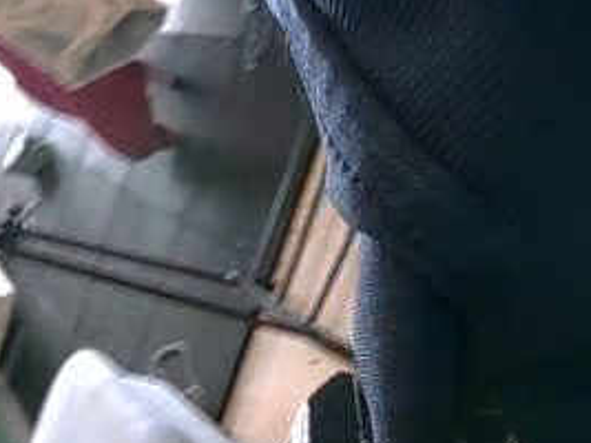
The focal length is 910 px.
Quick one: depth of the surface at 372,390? Close to 84 mm.
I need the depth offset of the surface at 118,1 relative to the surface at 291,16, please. Roughly 922 mm farther from the camera.
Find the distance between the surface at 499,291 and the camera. I'd estimate 87 mm.
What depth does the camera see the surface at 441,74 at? Roughly 88 mm from the viewpoint.
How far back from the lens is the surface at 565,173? Looks like 86 mm.
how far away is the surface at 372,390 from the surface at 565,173 approx 28 mm
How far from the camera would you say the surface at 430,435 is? The surface at 430,435 sits about 80 mm away.
